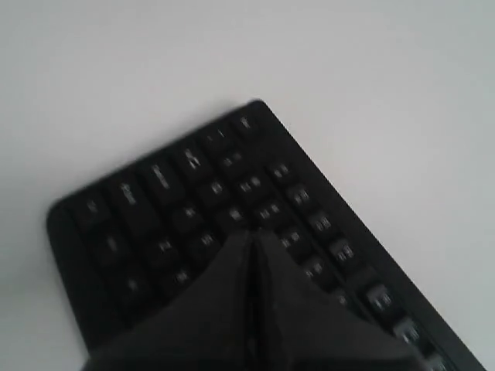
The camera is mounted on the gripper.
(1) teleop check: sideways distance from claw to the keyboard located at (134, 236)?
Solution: 0.058 meters to the left
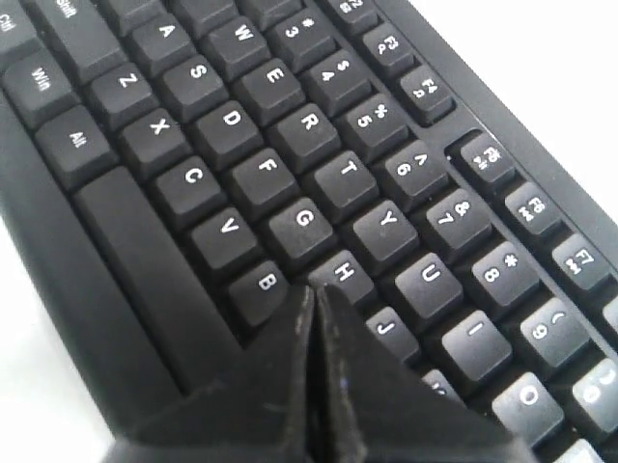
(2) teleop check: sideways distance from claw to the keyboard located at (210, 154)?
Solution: 0.030 meters to the left
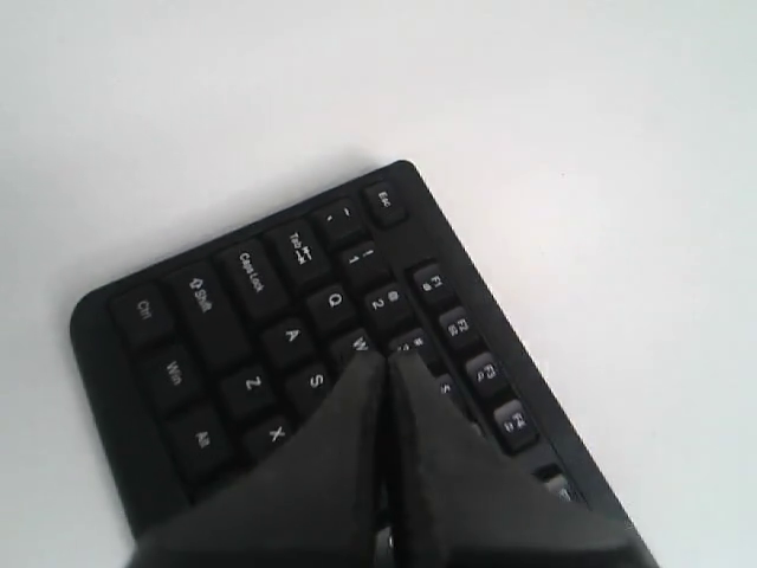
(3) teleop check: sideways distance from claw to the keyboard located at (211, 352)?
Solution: 0.057 meters to the left
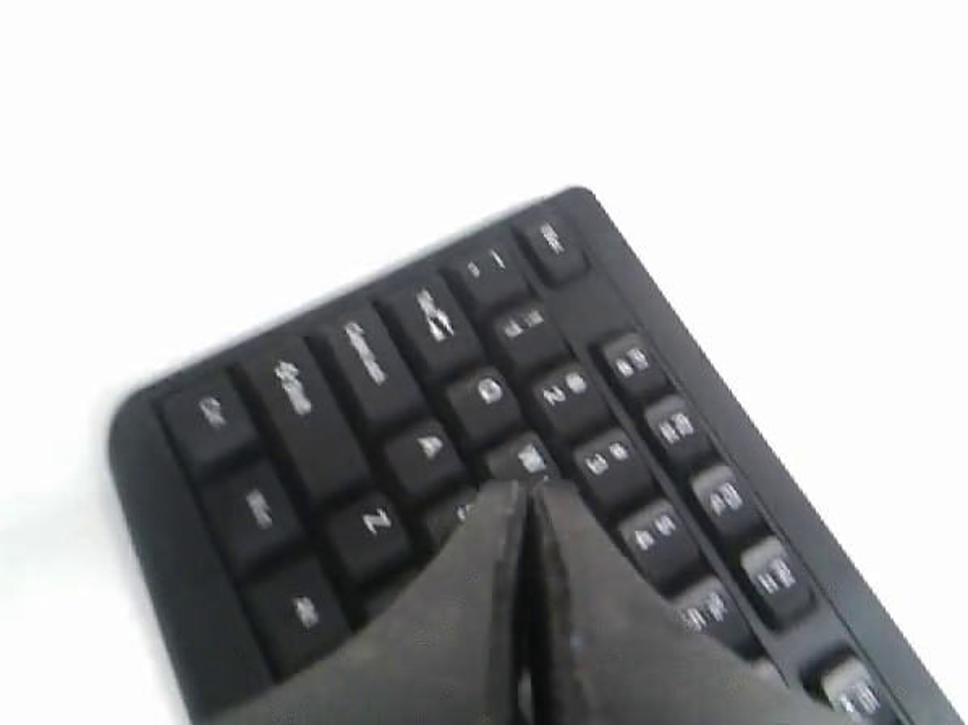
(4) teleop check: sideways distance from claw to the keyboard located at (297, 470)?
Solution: 0.051 meters to the left
